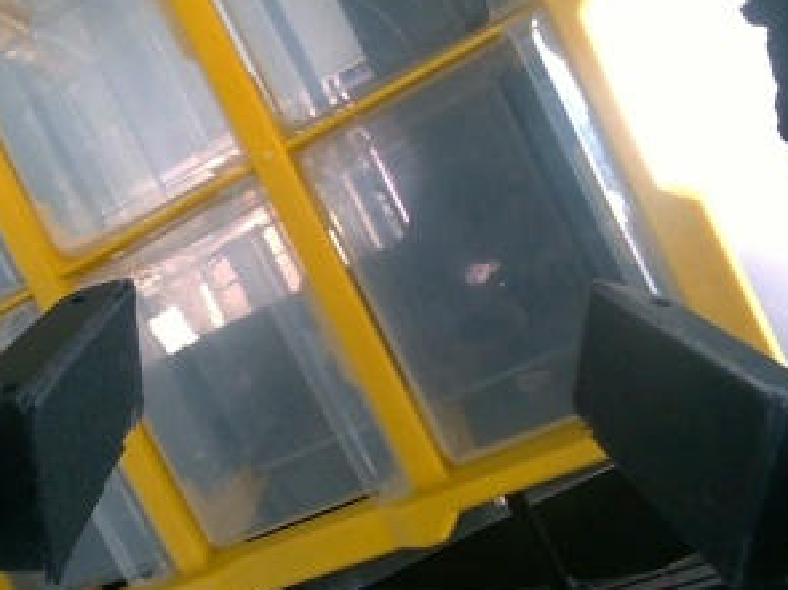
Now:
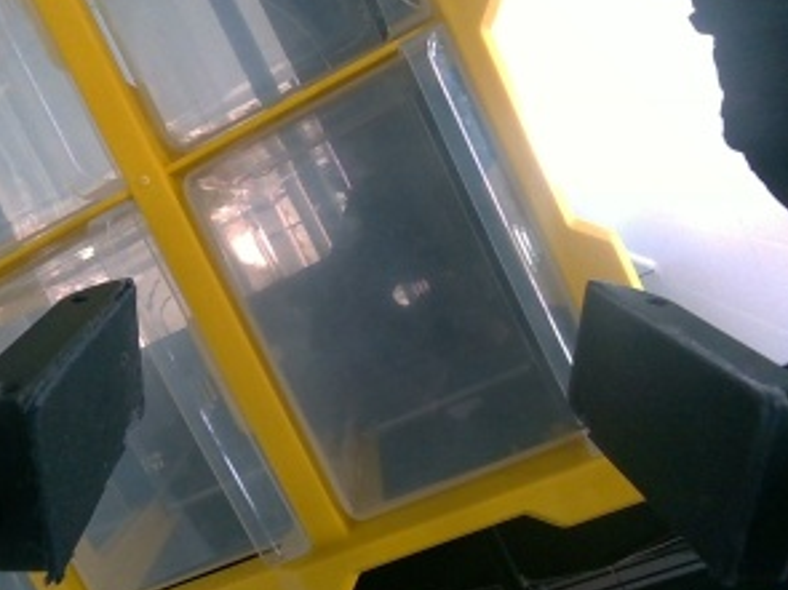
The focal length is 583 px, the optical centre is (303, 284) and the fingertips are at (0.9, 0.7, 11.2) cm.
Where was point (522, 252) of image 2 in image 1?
[618, 213]
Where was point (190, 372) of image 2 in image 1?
[307, 328]
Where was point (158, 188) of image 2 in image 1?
[278, 162]
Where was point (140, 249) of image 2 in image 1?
[261, 218]
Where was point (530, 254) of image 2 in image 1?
[626, 215]
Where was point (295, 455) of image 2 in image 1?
[399, 405]
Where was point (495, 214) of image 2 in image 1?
[592, 178]
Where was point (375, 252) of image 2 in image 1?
[478, 214]
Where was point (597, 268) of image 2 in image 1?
[688, 228]
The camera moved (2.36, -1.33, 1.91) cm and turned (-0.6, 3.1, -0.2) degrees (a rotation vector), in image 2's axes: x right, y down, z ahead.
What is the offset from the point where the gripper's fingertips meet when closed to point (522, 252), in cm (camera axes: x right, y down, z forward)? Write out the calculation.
In image 1: (618, 213)
Lens distortion: small
Corrected for the turn = (618, 213) rotated by (0.6, -3.1, 0.2) degrees = (579, 210)
Shift in x = 579 - 522 = 57 px
Pixels from centre = 579 - 303 = 276 px
Depth = (focal length * move right - pixels from centre * move ahead) / shift = (583 * 2.36 - 276 * 1.91) / 57 = (1375.88 - 527.16) / 57 = 848.72 / 57 = 14.9 cm
Right of the camera = (x - centre x) * depth / focal length = (522 - 303) * 14.9 / 583 = 5.6 cm
Down from the camera = (y - centre y) * depth / focal length = (252 - 284) * 14.9 / 583 = -0.8 cm
Offset = (right, down, depth) - fingertips = (5.6, -0.8, 14.9) - (0.9, 0.7, 11.2) = (4.7, -1.5, 3.7) cm
If I closed now, would that point be between the fingertips? no
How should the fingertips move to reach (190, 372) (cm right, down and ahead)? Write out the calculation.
In image 1: (307, 328)
Lens distortion: small
Corrected for the turn = (307, 328) rotated by (0.6, -3.1, 0.2) degrees = (275, 322)
Shift in x = 275 - 190 = 85 px
Pixels from centre = 275 - 303 = -28 px
Depth = (focal length * move right - pixels from centre * move ahead) / shift = (583 * 2.36 - (-28) * 1.91) / 85 = (1375.88 - (-53.48)) / 85 = 1429.36 / 85 = 16.8 cm
Right of the camera = (x - centre x) * depth / focal length = (190 - 303) * 16.8 / 583 = -3.3 cm
Down from the camera = (y - centre y) * depth / focal length = (372 - 284) * 16.8 / 583 = 2.5 cm
Offset = (right, down, depth) - fingertips = (-3.3, 2.5, 16.8) - (0.9, 0.7, 11.2) = (-4.2, 1.8, 5.6) cm
If I closed now, would that point be between the fingertips? no
